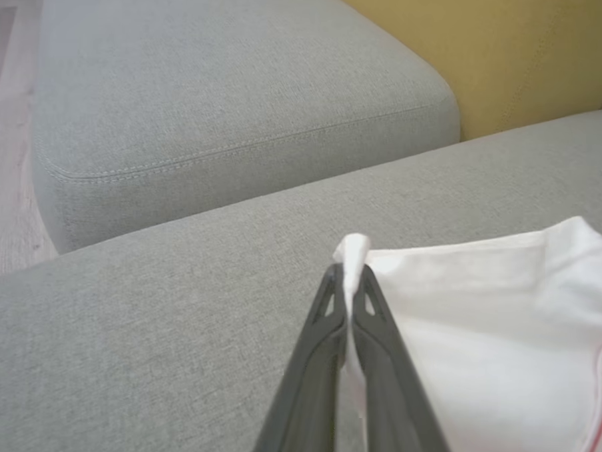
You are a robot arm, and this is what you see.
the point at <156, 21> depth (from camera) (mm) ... 489
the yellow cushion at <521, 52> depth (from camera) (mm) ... 416
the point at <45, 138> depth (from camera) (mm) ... 366
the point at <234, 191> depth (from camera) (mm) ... 367
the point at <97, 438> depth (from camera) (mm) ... 145
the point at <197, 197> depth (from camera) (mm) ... 357
